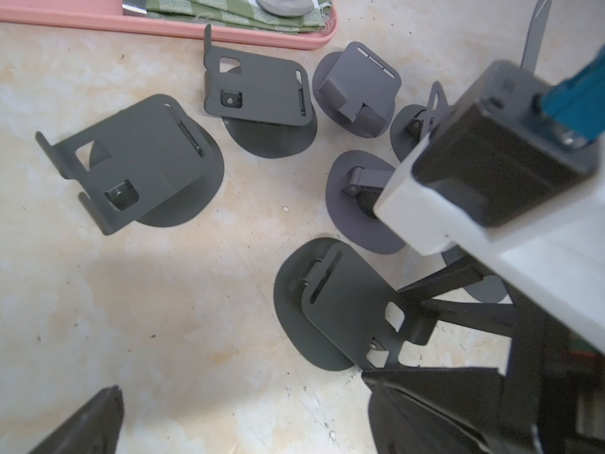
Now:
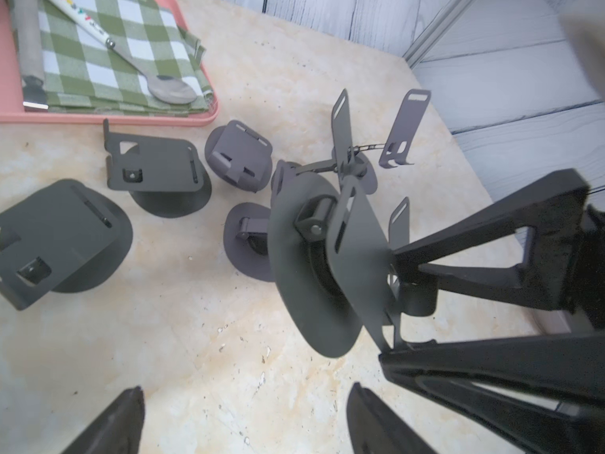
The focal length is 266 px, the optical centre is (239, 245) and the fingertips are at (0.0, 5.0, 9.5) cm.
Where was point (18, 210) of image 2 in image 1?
[110, 124]
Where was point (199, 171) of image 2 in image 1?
[307, 102]
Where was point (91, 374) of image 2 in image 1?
[170, 320]
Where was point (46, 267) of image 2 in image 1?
[133, 193]
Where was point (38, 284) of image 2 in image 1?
[124, 211]
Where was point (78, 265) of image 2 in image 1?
[166, 195]
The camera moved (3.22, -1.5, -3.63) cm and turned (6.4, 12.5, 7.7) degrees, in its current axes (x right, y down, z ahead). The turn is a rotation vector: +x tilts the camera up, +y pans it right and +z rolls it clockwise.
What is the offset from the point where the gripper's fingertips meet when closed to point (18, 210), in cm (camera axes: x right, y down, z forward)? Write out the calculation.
Same point in image 1: (110, 124)
Lens distortion: small, but non-square pixels can throw off triangulation
Depth ≈ 18.1 cm
Right of the camera = (x - centre x) · depth / focal length = (18 - 239) · 18.1 / 266 = -15.0 cm
Down from the camera = (y - centre y) · depth / focal length = (210 - 245) · 18.1 / 266 = -2.4 cm
Offset = (right, down, depth) - fingertips = (-15.0, -2.4, 18.1) - (0.0, 5.0, 9.5) = (-15.0, -7.4, 8.6) cm
Between the fingers? no
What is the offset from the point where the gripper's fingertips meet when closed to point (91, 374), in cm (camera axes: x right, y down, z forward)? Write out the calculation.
Same point in image 1: (170, 320)
Lens distortion: small
Without the rotation = (170, 320) rotated by (-6.4, -12.5, -7.7) degrees = (113, 375)
Parallax in x = 113 - 91 = 22 px
Pixels from centre = 113 - 239 = -126 px
Depth = (focal length · move right - pixels from centre · move ahead) / parallax = (266 · 3.22 - (-126) · (-3.63)) / 22 = (856.52 - 457.38) / 22 = 399.14 / 22 = 18.1 cm
Right of the camera ≈ -10.1 cm
Down from the camera ≈ 8.3 cm
Offset = (right, down, depth) - fingertips = (-10.1, 8.3, 18.1) - (0.0, 5.0, 9.5) = (-10.1, 3.3, 8.6) cm
Between the fingers? no
